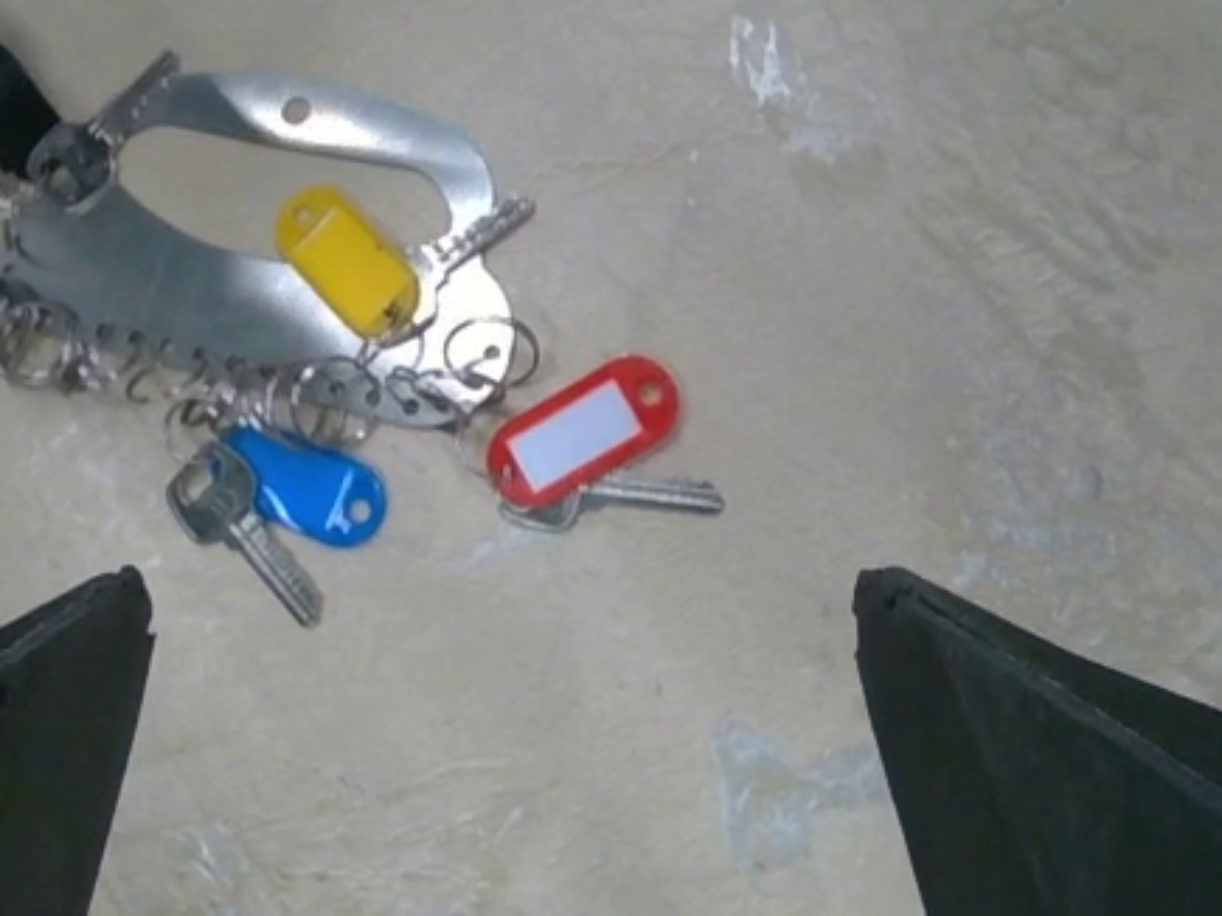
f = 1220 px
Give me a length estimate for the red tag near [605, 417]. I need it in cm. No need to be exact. 5 centimetres
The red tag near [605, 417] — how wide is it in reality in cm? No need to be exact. 2 centimetres
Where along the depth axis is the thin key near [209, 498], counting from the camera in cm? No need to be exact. 31 centimetres
